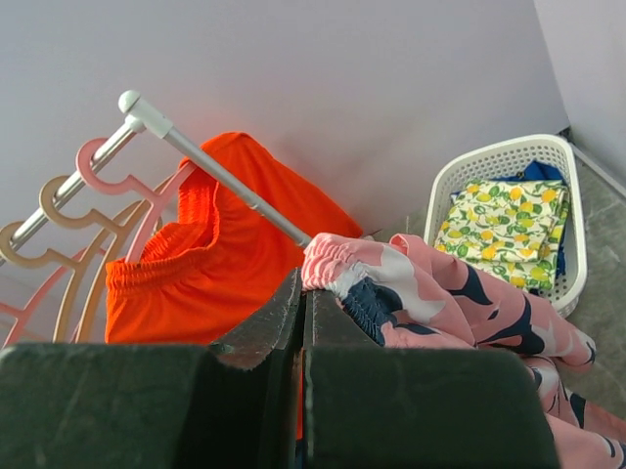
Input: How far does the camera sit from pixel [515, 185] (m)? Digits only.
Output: 0.669
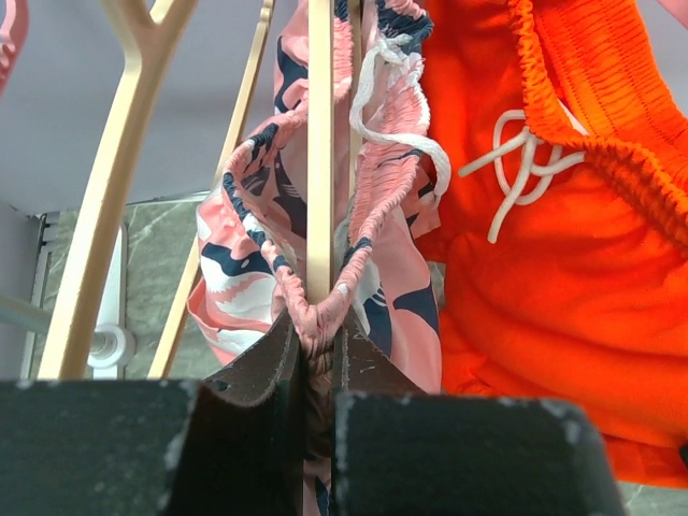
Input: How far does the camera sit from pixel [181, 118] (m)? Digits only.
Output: 0.500
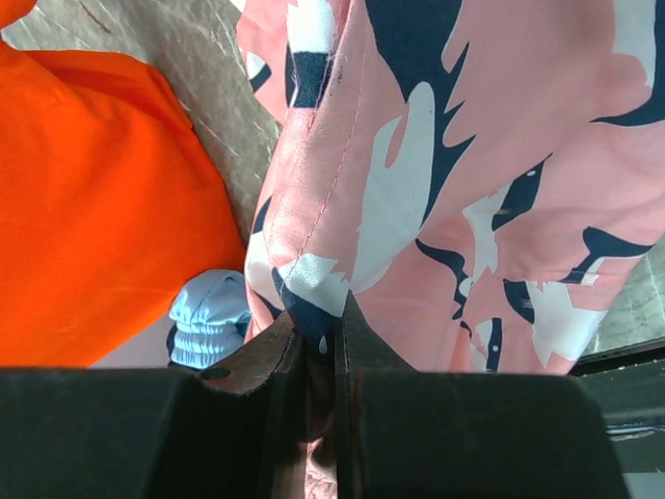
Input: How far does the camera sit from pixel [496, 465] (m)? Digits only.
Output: 0.029
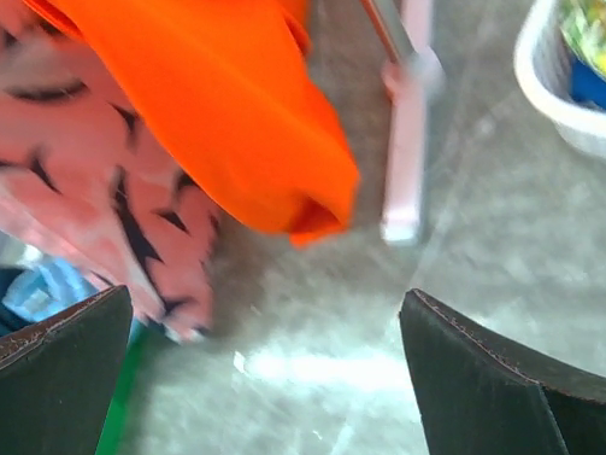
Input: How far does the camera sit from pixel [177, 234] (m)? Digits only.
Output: 0.487
